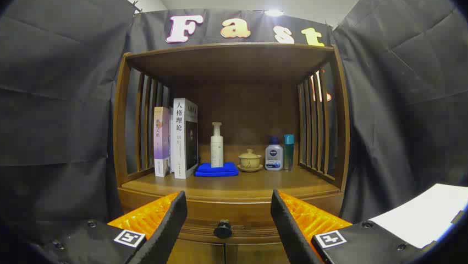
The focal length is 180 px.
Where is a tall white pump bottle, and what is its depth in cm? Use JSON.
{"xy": [215, 139], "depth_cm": 59.7}
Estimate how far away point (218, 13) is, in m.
1.253
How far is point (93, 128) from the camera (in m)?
0.718
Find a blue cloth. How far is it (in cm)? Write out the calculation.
Position in the image: (227, 171)
Endpoints: (195, 170), (237, 168)
Size in pixels = √((237 − 195)² + (170 − 168)²) = 42 px
Real size ≈ 12.7 cm
Distance from the camera = focal length × real size / size in pixels = 180 × 12.7 / 42 = 54.4 cm
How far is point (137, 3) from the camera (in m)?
1.199
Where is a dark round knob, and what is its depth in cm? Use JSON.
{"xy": [223, 231], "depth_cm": 29.6}
